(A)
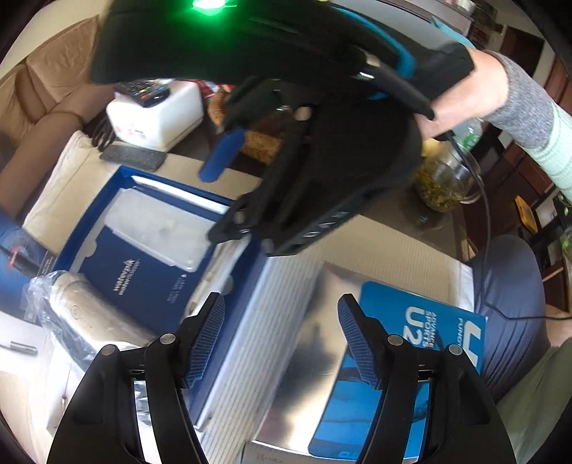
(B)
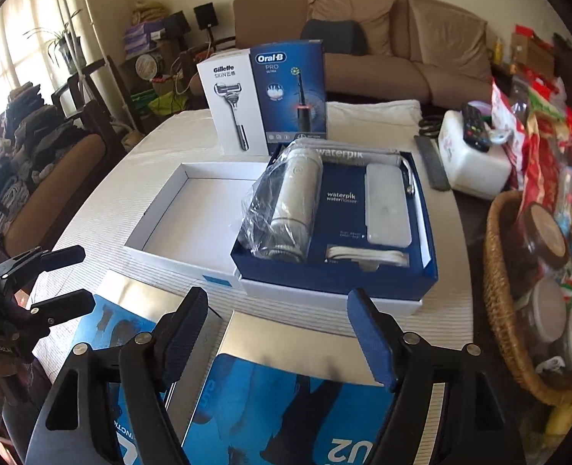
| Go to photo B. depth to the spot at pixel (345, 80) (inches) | 35.0 |
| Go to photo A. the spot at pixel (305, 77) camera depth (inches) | 1.7 |
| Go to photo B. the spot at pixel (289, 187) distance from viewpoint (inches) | 9.7 |
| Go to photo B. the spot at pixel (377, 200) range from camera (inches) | 10.2 |
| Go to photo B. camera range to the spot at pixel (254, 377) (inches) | 6.5 |
